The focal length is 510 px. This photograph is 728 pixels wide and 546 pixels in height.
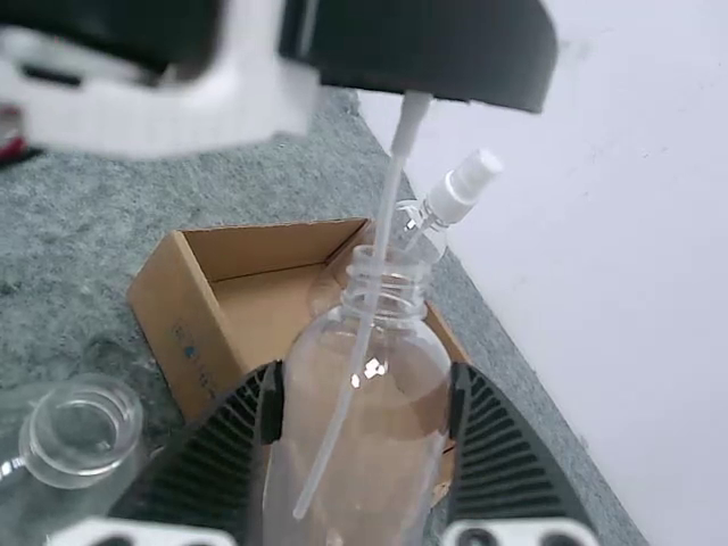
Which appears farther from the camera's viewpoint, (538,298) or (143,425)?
(538,298)

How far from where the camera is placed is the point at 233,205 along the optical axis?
0.321 meters

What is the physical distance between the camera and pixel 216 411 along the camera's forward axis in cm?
10.6

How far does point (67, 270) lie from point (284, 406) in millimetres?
155

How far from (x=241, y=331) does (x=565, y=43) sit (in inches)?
13.27

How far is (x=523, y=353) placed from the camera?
0.448m

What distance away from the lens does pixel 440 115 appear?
0.473m

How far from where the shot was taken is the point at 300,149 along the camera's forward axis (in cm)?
40.8

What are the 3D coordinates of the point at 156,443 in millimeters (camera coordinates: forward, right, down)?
(211, -90, 69)

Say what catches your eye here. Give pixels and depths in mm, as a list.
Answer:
- bottle (375, 445): 122 mm

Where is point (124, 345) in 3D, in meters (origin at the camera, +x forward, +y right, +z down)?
(0.225, -0.110, 0.031)

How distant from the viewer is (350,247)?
32.0 cm

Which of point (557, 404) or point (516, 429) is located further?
point (557, 404)

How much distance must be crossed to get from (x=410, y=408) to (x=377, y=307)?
26mm

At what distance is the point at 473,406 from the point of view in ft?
0.374

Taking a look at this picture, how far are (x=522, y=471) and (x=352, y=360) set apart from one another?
0.156 ft

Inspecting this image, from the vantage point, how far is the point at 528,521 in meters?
0.080

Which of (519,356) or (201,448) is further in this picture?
(519,356)
